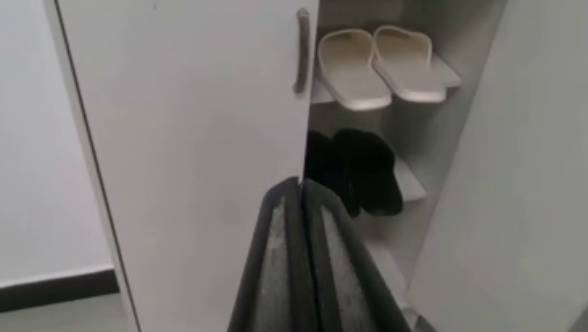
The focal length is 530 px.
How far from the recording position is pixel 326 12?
966 millimetres

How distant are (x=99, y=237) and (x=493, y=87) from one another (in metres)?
0.831

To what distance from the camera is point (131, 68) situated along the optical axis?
1.902ft

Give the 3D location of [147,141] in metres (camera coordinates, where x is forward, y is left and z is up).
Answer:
(0.642, 0.182, 0.031)

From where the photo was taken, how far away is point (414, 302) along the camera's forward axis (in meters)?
1.063

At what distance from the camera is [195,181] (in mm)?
706

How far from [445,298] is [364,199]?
10.07 inches

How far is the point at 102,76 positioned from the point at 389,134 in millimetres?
668

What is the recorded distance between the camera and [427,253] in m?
0.991

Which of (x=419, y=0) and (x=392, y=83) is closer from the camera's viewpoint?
(x=392, y=83)

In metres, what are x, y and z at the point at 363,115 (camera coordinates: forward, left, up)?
(1.118, -0.138, 0.103)

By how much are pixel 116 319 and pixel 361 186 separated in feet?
2.113

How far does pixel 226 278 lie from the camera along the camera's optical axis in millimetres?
851

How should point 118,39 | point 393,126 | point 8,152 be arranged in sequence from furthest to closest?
point 393,126, point 8,152, point 118,39

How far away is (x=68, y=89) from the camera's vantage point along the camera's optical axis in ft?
1.831

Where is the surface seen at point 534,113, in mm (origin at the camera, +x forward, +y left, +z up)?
(740, -320, 69)

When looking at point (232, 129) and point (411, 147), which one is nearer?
point (232, 129)

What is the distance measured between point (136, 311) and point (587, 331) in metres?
1.066

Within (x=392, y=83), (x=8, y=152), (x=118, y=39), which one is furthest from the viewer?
(x=8, y=152)

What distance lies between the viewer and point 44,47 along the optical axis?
33.01 inches

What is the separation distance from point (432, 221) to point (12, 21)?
0.768 metres

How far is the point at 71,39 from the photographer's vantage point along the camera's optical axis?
53.8 centimetres

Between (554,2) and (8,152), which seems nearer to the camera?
(554,2)
